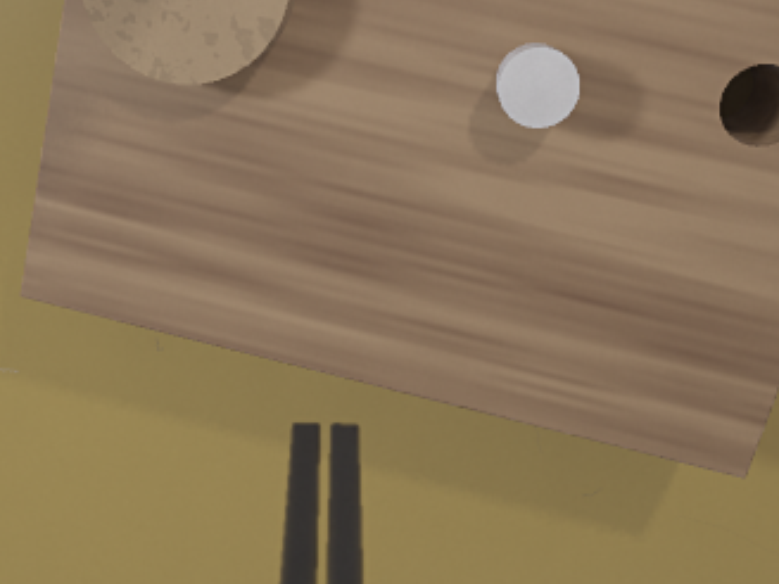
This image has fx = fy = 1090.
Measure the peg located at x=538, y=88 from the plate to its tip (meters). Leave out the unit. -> 0.01
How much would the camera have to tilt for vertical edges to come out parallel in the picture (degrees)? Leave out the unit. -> 73
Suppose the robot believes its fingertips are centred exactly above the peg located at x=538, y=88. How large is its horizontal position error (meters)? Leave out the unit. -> 0.05
